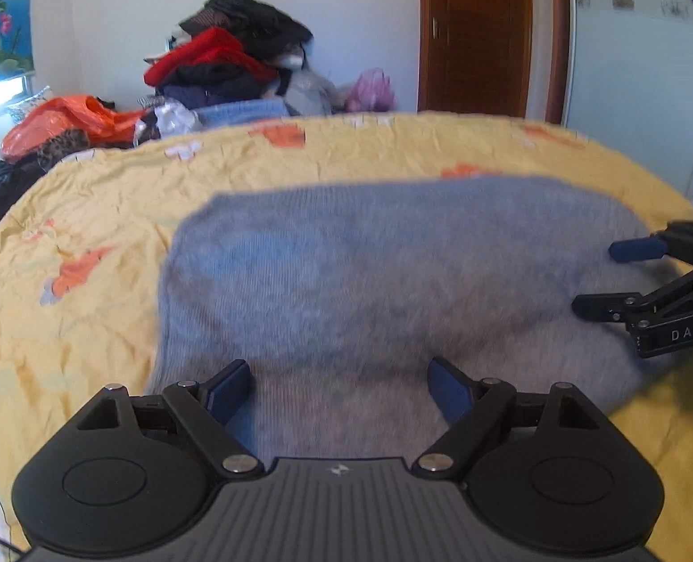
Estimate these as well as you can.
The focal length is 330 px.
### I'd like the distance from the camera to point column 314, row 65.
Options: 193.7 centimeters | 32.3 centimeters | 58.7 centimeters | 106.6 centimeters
193.7 centimeters

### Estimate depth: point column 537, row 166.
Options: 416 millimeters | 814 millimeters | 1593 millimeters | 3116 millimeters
416 millimeters

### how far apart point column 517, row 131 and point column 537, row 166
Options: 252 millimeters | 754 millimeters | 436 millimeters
252 millimeters

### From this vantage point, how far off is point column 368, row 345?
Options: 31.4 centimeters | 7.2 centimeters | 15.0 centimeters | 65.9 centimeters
15.0 centimeters

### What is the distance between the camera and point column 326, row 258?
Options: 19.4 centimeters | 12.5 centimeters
19.4 centimeters

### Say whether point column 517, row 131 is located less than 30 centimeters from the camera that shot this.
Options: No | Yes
No

